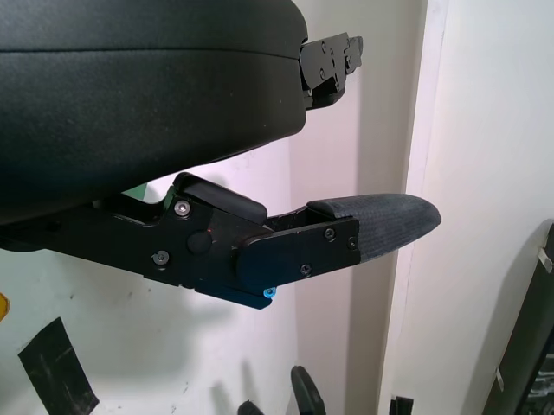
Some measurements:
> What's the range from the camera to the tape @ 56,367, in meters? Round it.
Depth: 0.21 m.
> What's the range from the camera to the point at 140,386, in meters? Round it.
Depth: 0.29 m.
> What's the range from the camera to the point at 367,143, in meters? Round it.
Depth: 0.61 m.
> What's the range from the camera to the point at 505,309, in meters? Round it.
Depth: 0.70 m.
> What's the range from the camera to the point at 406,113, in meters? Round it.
Depth: 0.57 m.
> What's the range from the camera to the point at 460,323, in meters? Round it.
Depth: 0.73 m.
